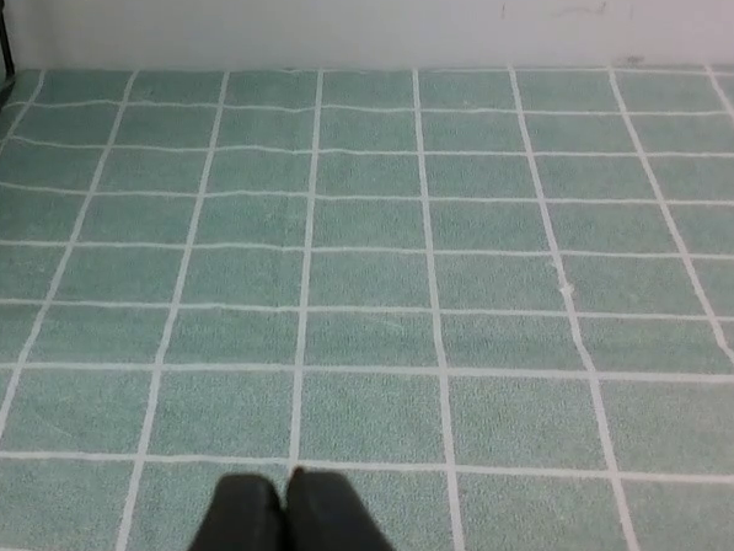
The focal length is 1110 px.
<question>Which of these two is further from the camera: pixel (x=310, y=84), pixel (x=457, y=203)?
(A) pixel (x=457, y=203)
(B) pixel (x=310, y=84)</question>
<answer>B</answer>
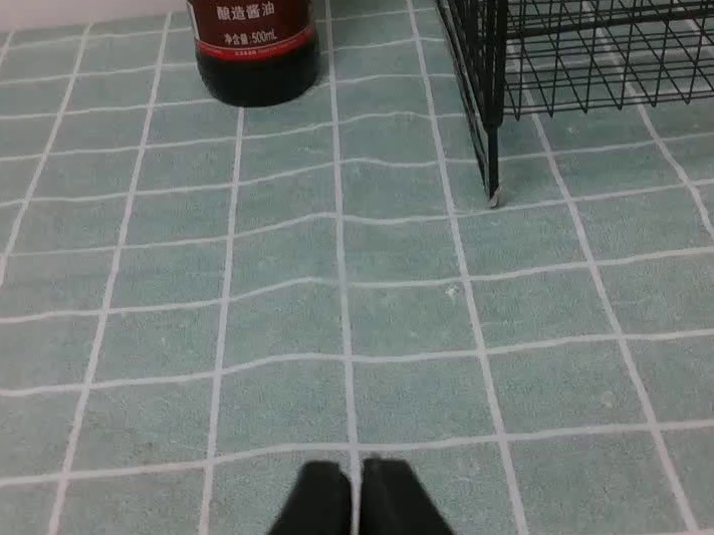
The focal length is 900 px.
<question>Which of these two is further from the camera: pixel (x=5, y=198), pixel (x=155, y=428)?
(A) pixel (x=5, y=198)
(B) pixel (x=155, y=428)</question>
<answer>A</answer>
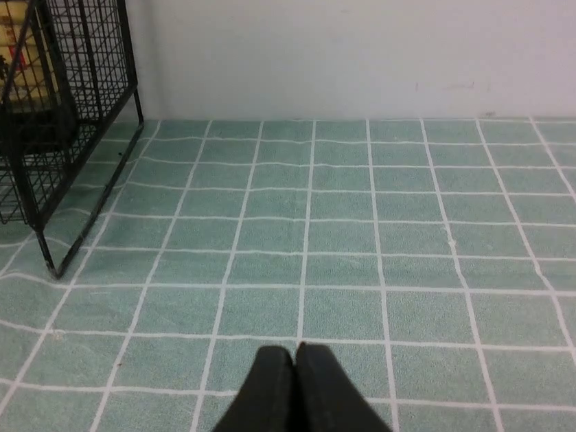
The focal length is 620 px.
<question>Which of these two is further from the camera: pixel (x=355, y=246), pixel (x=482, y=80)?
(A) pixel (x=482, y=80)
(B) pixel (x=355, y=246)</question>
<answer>A</answer>
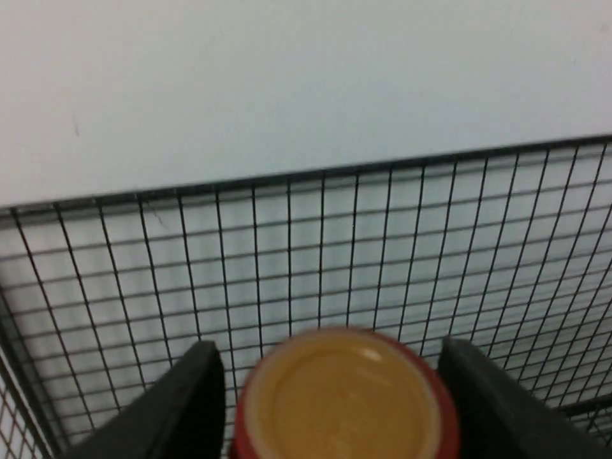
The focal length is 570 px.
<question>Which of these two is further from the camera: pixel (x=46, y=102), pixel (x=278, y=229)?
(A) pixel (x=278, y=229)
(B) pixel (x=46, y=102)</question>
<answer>A</answer>
